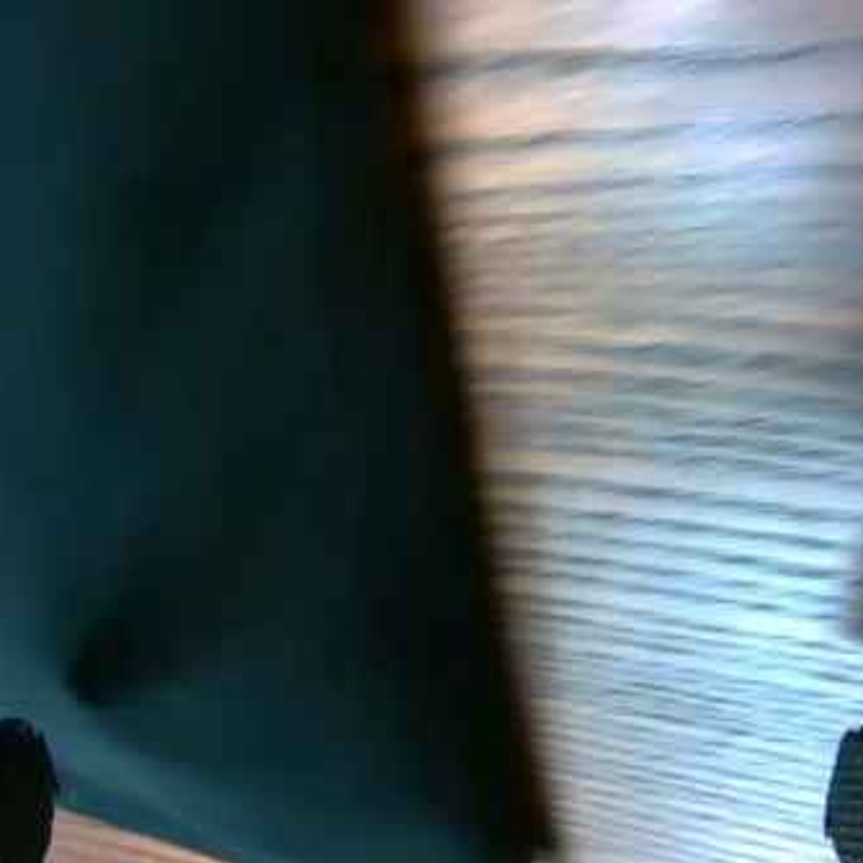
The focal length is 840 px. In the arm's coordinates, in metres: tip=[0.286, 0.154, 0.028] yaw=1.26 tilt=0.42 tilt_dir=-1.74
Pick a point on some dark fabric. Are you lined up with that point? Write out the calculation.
Dark fabric: at (45, 477)
Where the gripper would land: (546, 583)
Offset right in the picture: about -0.091 m
Offset up in the picture: about 0.002 m
Picture right, in the arm's axes = (cos(yaw), sin(yaw)) = (cos(1.26), sin(1.26)) = (0.306, 0.952)
Picture up, in the arm's axes = (-sin(yaw), cos(yaw)) = (-0.952, 0.306)
Move = offset right * picture right + offset up * picture up = -0.091 * (0.306, 0.952) + 0.002 * (-0.952, 0.306) = (-0.030, -0.086) m
Target = tip + move = (0.286, 0.154) + (-0.030, -0.086) = (0.256, 0.068) m
Length of the move = sqrt((-0.030)^2 + (-0.086)^2) = 0.091 m
Lined up (within 0.02 m)? 0.091 >= 0.02, so no
